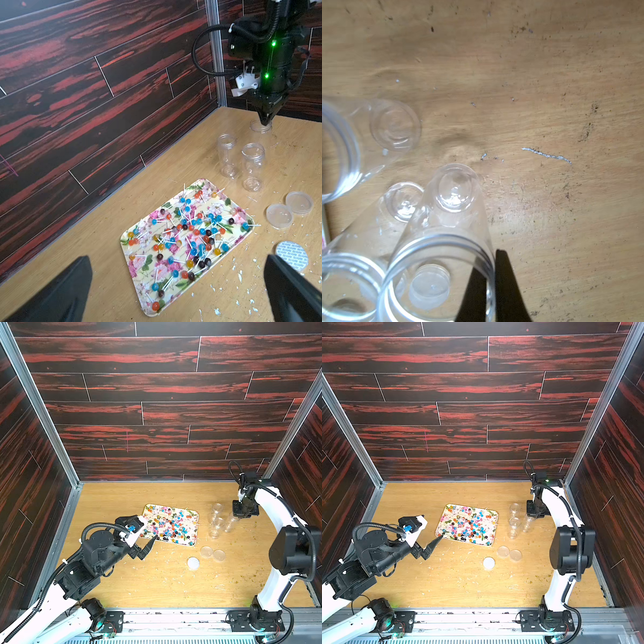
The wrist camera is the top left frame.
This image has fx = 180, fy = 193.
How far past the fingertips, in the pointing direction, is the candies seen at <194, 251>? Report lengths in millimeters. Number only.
221
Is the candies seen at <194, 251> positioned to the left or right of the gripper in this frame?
right
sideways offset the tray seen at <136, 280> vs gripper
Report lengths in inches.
left: 3.3
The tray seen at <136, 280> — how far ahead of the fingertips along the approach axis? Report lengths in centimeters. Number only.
18.6
